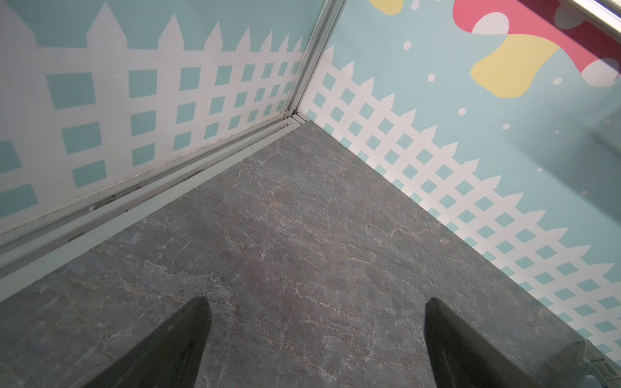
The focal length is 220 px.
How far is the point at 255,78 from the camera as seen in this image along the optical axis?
0.410m

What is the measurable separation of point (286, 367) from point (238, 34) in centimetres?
38.9

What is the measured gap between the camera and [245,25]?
1.019 ft

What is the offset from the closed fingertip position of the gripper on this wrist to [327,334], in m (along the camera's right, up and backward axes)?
(0.015, -0.105, -0.151)

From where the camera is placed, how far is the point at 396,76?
1.624 feet

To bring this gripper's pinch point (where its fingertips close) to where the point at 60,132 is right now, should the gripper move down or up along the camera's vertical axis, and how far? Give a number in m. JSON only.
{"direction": "up", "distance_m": 0.097}

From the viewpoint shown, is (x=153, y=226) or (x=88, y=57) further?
(x=153, y=226)

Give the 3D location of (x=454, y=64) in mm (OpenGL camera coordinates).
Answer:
(289, 236, -447)

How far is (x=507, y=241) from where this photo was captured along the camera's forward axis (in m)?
0.551

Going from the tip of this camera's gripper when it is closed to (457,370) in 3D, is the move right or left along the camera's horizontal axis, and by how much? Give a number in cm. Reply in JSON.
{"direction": "right", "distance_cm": 4.7}

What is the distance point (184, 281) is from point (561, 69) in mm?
669

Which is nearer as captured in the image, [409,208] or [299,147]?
[299,147]

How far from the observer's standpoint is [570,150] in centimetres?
43.4

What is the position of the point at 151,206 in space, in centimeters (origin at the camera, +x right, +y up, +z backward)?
(-18.3, -2.0, -24.3)

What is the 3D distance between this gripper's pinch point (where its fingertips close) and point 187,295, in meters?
0.171

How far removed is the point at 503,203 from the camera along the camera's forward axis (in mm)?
519

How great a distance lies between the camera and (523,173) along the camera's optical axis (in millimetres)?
478

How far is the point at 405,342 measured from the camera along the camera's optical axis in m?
0.287

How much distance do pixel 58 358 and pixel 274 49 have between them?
44.8cm

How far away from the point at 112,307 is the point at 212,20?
296 millimetres

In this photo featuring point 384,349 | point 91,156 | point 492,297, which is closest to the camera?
point 91,156

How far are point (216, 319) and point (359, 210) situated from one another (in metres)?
0.292

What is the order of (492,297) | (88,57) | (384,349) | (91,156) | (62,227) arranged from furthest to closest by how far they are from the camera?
(492,297) > (384,349) > (91,156) > (62,227) > (88,57)

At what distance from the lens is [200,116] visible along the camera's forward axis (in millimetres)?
347

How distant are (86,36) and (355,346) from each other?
37.4 centimetres

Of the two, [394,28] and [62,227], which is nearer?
[62,227]

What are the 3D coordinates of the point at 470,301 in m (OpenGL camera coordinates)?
(0.294, -0.201, -0.409)
